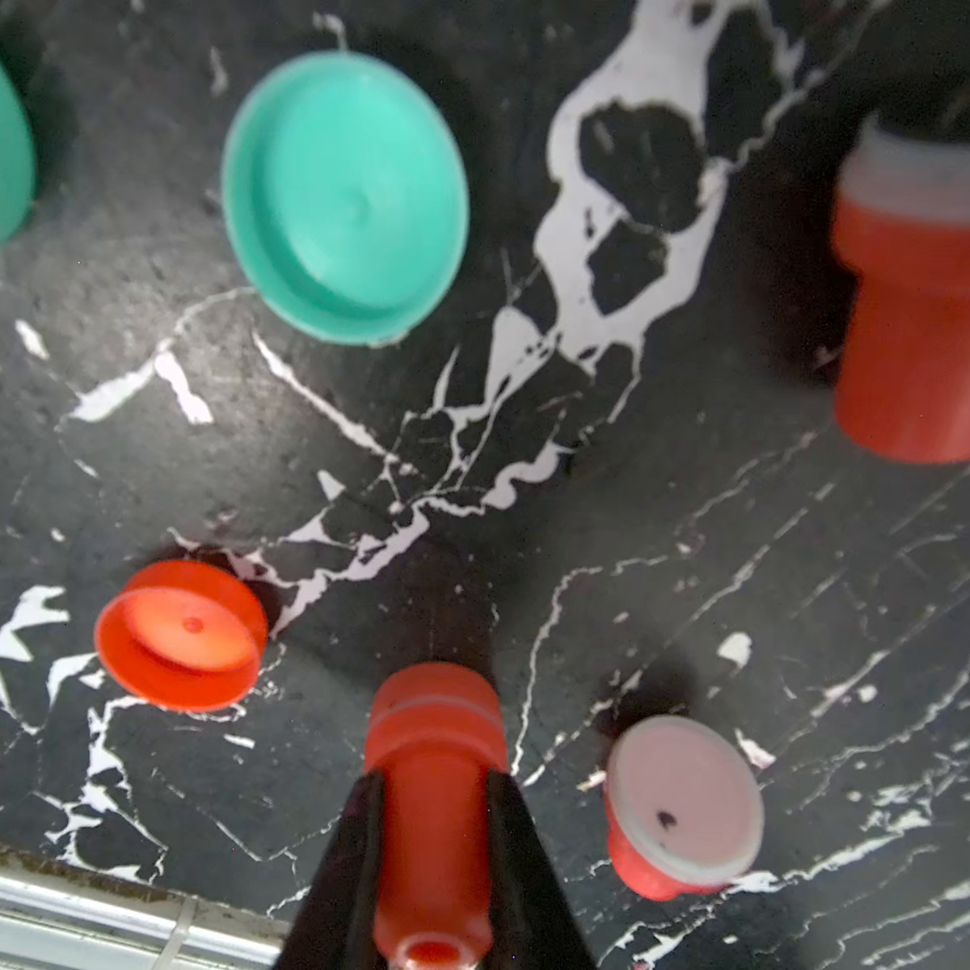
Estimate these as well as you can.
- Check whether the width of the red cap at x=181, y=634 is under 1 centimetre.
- No
